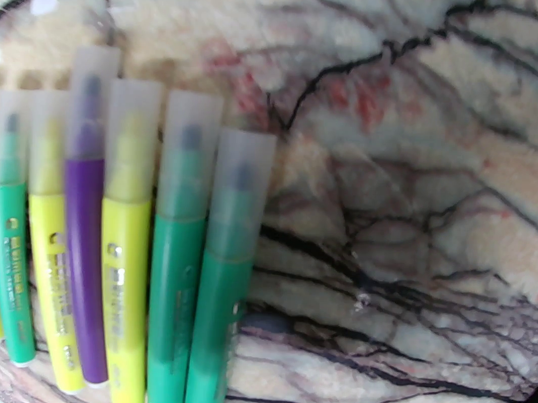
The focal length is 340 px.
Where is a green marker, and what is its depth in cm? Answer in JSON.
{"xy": [192, 122], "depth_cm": 9.0}
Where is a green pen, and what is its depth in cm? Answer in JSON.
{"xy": [244, 163], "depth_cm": 9.0}
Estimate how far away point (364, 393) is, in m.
0.116
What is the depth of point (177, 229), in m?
0.096
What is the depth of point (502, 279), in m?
0.090
